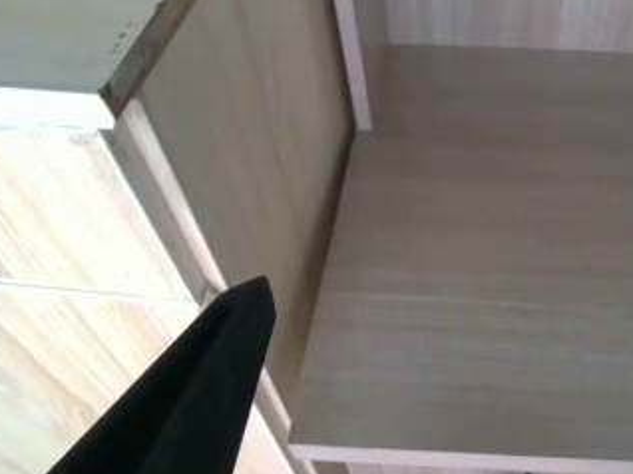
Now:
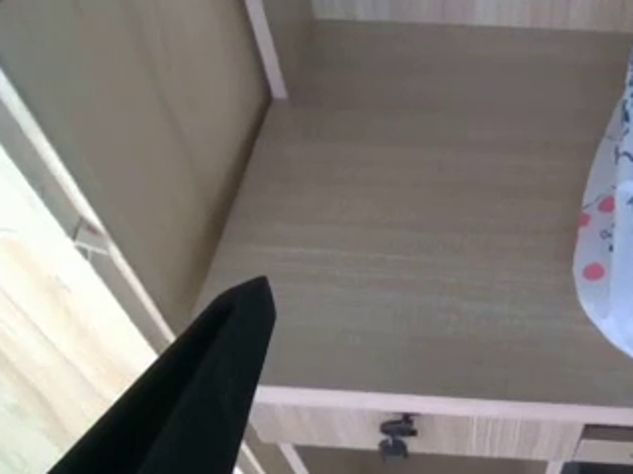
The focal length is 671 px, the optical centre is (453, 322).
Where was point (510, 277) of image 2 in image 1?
[632, 326]
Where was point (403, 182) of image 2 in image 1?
[505, 221]
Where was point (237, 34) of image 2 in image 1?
[331, 67]
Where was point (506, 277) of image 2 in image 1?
[627, 326]
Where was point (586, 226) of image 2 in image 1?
out of view
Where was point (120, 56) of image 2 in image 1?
[244, 105]
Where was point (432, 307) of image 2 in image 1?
[555, 360]
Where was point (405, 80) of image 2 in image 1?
[492, 109]
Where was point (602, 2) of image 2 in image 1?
out of view
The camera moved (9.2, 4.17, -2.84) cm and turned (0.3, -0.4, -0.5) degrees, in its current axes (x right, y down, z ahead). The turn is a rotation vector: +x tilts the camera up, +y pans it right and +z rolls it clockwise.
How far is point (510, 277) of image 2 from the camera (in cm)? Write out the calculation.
Match in image 1: (632, 326)
Lens distortion: small
Corrected for the turn = (632, 326) rotated by (-0.3, 0.4, 0.5) degrees = (637, 331)
Shift in x = 637 - 510 = 127 px
Pixels from centre = 637 - 453 = 184 px
Depth = (focal length * move right - pixels from centre * move ahead) / shift = (671 * 9.2 - 184 * (-2.84)) / 127 = (6173.2 - (-522.56)) / 127 = 6695.76 / 127 = 52.7 cm
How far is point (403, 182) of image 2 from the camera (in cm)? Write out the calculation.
Match in image 1: (505, 221)
Lens distortion: small
Corrected for the turn = (505, 221) rotated by (-0.3, 0.4, 0.5) degrees = (511, 225)
Shift in x = 511 - 403 = 108 px
Pixels from centre = 511 - 453 = 58 px
Depth = (focal length * move right - pixels from centre * move ahead) / shift = (671 * 9.2 - 58 * (-2.84)) / 108 = (6173.2 - (-164.72)) / 108 = 6337.92 / 108 = 58.7 cm
